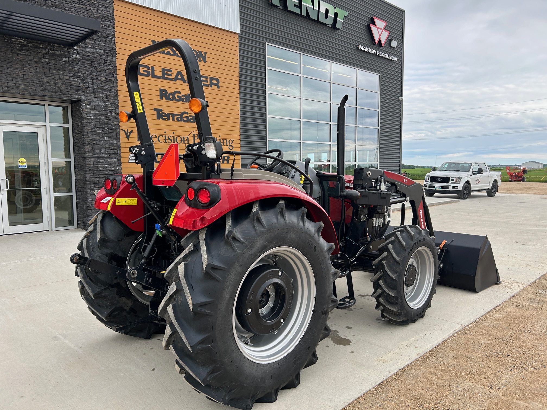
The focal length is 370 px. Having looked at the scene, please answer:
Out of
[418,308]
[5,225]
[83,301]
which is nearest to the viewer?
[418,308]

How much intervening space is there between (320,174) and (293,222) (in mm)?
1452

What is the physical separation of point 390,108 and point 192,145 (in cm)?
1673

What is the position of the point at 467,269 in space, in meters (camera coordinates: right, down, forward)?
(2.30, 0.76, 4.41)

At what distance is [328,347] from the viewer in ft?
10.1

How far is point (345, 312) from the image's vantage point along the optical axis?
3.88 m

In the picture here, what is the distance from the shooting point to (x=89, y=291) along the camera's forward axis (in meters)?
2.91

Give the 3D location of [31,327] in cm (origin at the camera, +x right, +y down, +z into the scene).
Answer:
(-229, 116, 351)

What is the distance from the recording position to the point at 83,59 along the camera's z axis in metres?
8.02

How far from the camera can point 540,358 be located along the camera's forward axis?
2918 mm

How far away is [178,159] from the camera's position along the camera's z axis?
2338 millimetres

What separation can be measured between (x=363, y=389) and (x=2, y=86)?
27.0ft

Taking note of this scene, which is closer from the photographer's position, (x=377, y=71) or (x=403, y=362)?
(x=403, y=362)

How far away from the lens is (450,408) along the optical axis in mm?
2295

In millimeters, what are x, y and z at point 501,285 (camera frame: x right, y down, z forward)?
(2930, 1034, 4770)

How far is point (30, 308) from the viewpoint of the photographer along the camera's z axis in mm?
4012

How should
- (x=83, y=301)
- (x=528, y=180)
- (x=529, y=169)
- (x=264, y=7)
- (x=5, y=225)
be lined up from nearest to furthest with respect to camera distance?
1. (x=83, y=301)
2. (x=5, y=225)
3. (x=264, y=7)
4. (x=528, y=180)
5. (x=529, y=169)

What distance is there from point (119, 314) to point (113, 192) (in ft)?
3.30

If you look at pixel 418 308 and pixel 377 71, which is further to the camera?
pixel 377 71

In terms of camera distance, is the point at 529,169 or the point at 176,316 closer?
the point at 176,316

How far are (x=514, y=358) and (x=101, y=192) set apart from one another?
3.62 metres

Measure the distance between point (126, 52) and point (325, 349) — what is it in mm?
8584

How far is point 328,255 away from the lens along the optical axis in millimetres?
2609
